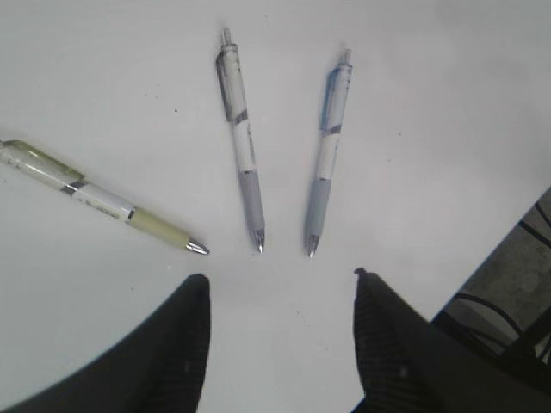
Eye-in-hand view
What lateral and vertical jog brings the TCP onto the line toward the pen located at (228, 69)?
A: 4 cm left, 5 cm up
B: 4 cm right, 5 cm up
C: 4 cm right, 5 cm down
D: 4 cm left, 5 cm down
A: 4 cm left, 5 cm up
Distance of the pen located at (228, 69) from the lens?
A: 28 cm
B: 8 cm
C: 15 cm
D: 53 cm
A: 28 cm
